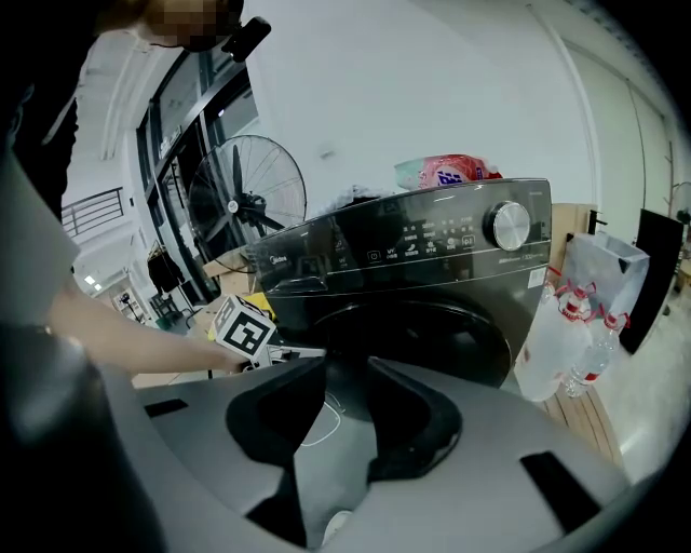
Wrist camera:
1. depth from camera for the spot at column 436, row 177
about 30.2 cm
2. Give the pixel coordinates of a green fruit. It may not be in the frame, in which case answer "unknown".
unknown
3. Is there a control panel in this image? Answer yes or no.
yes
